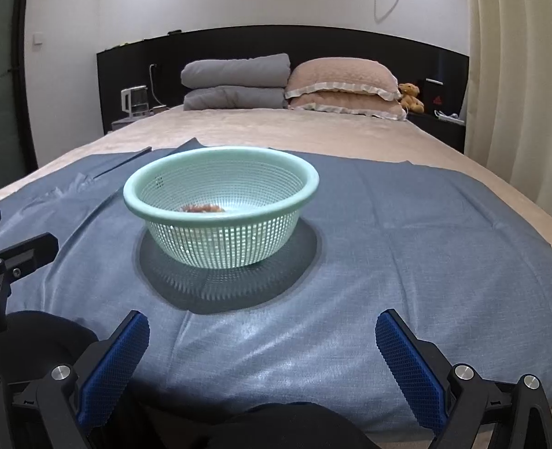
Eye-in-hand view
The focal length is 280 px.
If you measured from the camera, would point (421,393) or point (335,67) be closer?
point (421,393)
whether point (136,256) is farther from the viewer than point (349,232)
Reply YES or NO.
NO
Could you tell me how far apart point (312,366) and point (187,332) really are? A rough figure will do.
4 inches
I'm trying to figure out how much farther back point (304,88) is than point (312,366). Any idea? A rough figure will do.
47 inches
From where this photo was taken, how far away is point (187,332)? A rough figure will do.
8 inches
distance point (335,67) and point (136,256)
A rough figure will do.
57 inches
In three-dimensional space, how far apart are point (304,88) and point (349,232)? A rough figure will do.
51 inches
